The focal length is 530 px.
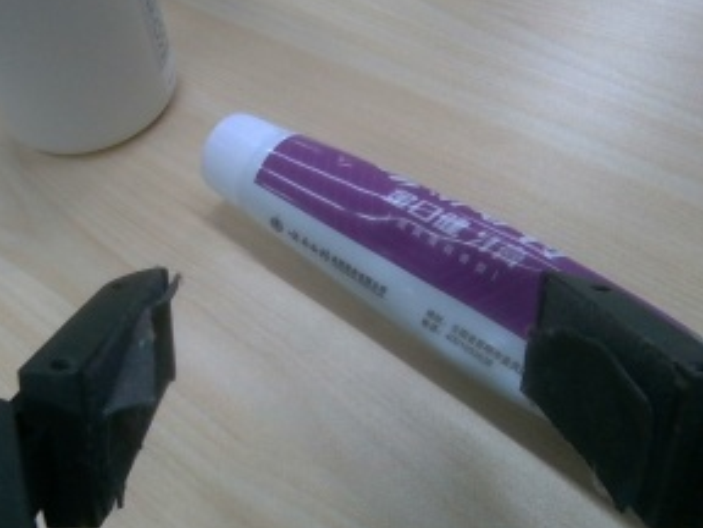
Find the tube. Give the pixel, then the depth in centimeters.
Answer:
(396, 240), 13.6 centimeters

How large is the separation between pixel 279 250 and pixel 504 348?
0.244 ft

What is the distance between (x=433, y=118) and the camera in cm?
20.0

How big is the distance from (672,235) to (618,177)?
0.026 metres

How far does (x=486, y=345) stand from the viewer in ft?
0.427

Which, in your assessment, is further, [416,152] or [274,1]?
[274,1]

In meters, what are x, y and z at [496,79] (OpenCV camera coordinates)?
(0.056, -0.072, 0.212)

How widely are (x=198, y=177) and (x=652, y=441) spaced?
15.6cm

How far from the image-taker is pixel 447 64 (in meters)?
0.217

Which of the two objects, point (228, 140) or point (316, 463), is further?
point (228, 140)

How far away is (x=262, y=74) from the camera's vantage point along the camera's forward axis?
21.6 centimetres

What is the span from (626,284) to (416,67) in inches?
4.51

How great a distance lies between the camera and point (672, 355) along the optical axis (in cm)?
6.9

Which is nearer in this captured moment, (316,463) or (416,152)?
(316,463)

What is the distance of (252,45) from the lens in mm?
227

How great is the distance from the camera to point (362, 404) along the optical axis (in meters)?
0.141

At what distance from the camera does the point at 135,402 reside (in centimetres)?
7.5

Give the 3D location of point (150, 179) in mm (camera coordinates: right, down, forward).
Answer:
(-72, -30, 185)
